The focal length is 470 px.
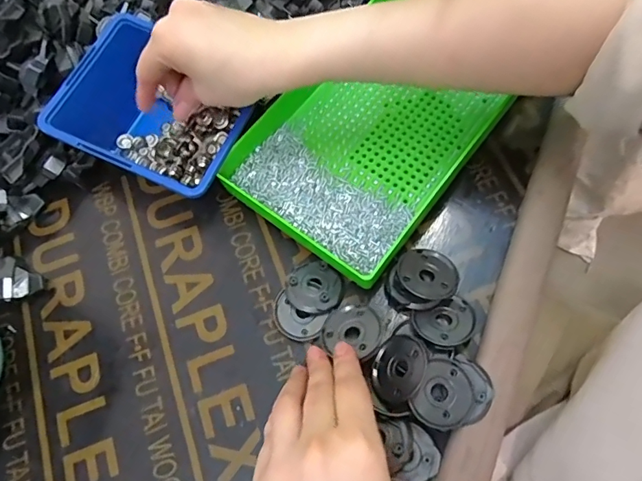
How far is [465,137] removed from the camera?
0.37 metres

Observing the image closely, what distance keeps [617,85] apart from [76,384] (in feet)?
1.33

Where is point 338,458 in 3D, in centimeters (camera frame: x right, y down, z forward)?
(0.8, 9.8, 21.0)

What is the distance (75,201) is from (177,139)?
103 mm

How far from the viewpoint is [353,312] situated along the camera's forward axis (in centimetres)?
32.1

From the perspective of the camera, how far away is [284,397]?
0.26 m

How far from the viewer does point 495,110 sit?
1.225ft

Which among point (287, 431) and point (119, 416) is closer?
point (287, 431)

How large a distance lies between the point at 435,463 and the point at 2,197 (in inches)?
14.69

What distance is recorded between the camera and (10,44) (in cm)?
38.5

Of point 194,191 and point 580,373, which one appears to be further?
point 580,373

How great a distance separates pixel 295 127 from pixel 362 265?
0.443ft

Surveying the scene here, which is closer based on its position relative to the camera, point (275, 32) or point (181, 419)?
point (275, 32)

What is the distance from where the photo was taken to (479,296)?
336mm

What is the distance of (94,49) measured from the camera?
14.67 inches

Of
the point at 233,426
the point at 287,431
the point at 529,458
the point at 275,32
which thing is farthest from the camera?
the point at 529,458

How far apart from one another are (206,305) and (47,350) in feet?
0.40

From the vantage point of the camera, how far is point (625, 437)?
276mm

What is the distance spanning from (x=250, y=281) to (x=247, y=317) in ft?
0.09

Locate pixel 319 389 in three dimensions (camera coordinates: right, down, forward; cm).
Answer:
(-0.1, 8.3, 26.0)

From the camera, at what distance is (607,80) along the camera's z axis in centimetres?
27.0

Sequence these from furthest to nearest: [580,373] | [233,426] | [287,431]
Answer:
[580,373] → [233,426] → [287,431]

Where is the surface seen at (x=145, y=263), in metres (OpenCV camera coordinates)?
(-0.140, 0.018, 0.369)
